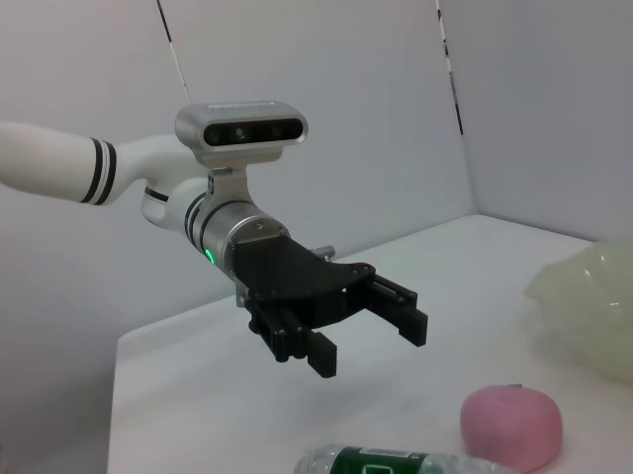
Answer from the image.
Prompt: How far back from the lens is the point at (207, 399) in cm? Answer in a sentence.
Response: Its depth is about 60.3cm.

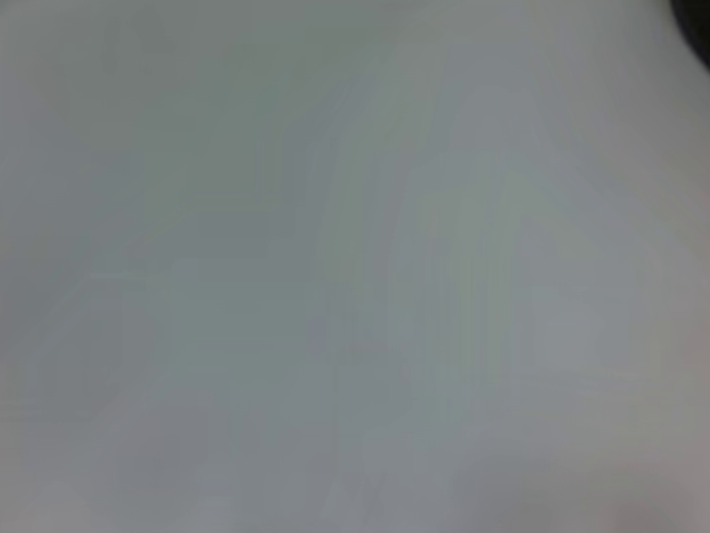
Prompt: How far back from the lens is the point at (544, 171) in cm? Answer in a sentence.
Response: Its depth is about 22.6cm.

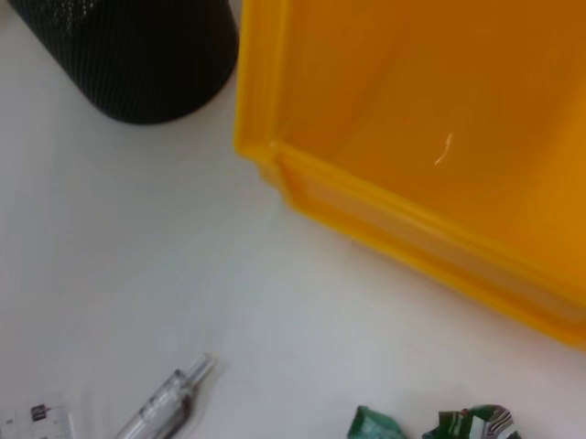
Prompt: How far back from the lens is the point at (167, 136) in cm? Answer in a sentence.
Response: Its depth is about 25.0cm.

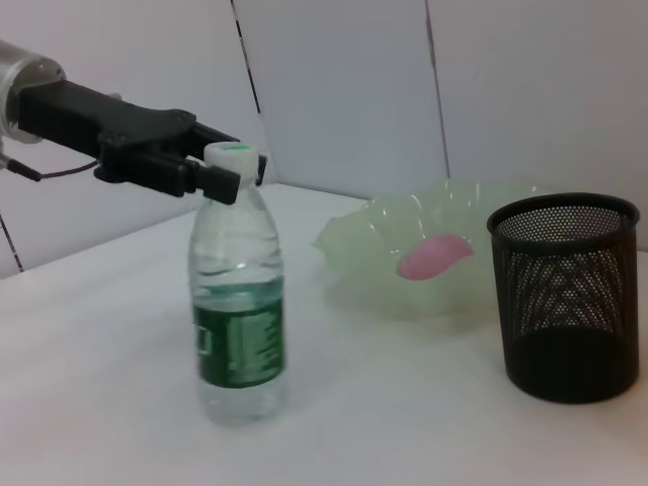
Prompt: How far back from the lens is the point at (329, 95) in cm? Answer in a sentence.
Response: Its depth is about 81.5cm.

